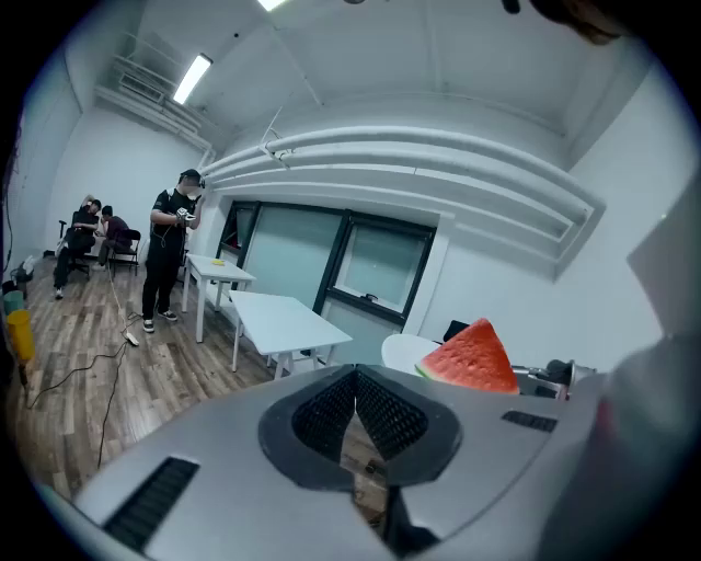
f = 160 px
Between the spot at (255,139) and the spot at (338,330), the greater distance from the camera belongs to the spot at (255,139).
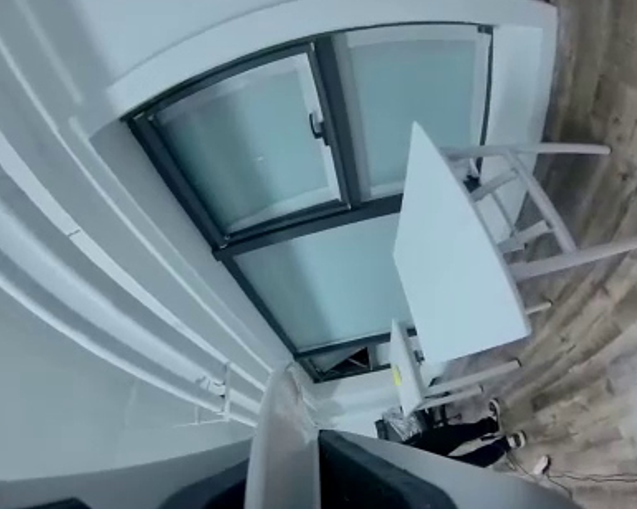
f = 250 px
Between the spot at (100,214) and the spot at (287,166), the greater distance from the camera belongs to the spot at (287,166).
